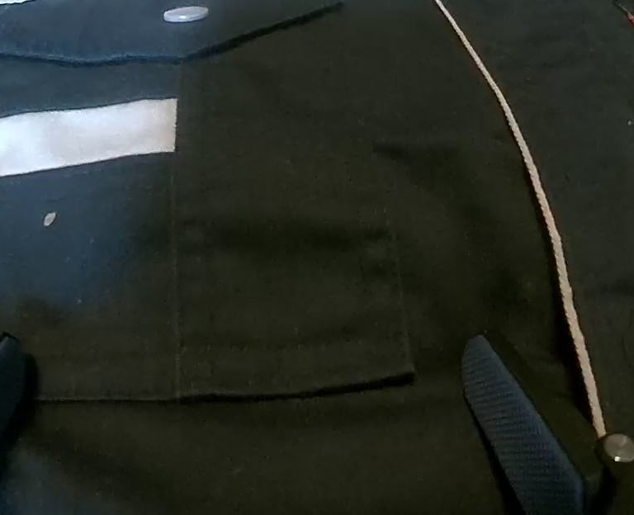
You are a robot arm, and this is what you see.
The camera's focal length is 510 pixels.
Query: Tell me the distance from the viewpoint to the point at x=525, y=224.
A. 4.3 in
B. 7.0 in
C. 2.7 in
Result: A.
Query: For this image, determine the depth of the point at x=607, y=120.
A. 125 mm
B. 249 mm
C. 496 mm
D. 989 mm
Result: A.
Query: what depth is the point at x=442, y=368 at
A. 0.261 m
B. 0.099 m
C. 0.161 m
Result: B.
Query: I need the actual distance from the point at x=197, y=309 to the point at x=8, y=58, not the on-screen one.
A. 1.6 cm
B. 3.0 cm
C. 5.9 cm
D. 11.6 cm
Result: D.
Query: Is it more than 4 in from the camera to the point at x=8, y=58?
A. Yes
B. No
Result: A.
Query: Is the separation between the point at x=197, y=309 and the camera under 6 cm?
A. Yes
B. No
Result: B.
